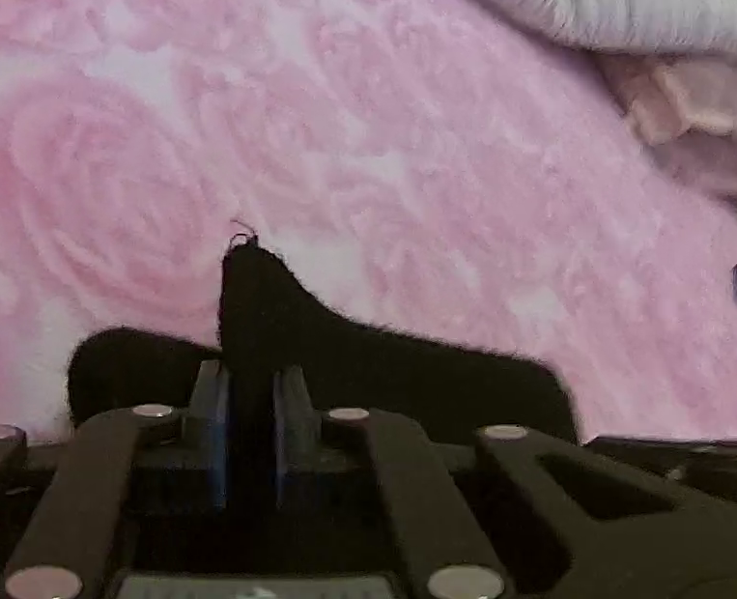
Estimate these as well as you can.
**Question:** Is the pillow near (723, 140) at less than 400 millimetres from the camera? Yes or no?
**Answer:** No.

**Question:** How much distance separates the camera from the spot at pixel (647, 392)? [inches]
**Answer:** 19.2 inches.

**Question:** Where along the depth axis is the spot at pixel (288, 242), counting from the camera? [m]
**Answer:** 0.311 metres.

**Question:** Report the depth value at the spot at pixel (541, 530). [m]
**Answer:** 0.078 metres.

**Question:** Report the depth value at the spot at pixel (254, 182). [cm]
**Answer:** 32.1 centimetres.

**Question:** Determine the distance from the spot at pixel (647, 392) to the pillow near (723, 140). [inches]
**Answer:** 27.3 inches.

